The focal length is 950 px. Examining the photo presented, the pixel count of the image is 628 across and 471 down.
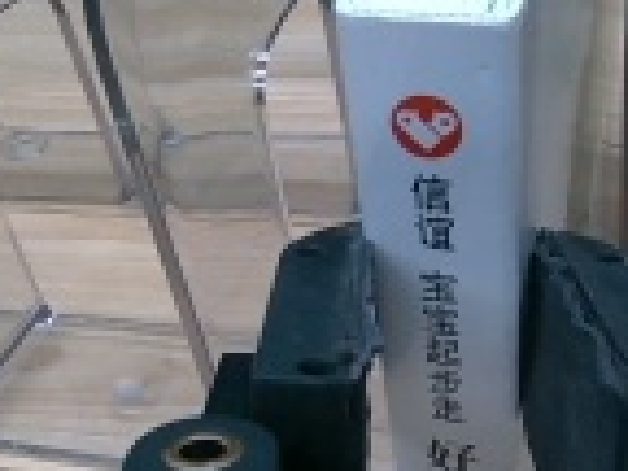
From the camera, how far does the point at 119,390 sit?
24.3cm

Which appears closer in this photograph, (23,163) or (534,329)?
(534,329)

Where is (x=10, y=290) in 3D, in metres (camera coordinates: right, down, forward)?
(-0.079, 0.015, 0.254)

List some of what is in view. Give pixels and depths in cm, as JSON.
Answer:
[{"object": "thin white book", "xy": [455, 167], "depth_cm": 8.8}]

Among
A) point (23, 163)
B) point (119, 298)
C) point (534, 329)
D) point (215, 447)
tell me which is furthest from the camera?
point (23, 163)

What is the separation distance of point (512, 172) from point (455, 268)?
1.2cm

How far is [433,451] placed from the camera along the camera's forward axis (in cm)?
11.2

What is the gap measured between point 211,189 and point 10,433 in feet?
0.32

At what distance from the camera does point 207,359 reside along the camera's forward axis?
18.1cm

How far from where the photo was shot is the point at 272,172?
209mm

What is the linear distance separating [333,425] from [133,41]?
0.10m

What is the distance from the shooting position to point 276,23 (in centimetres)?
21.1

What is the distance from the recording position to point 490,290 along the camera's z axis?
94 mm

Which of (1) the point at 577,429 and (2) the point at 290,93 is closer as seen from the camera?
(1) the point at 577,429

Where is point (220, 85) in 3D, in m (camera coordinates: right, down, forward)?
(-0.018, -0.029, 0.185)

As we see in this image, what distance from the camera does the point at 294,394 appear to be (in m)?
0.07

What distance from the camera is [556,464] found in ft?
0.29
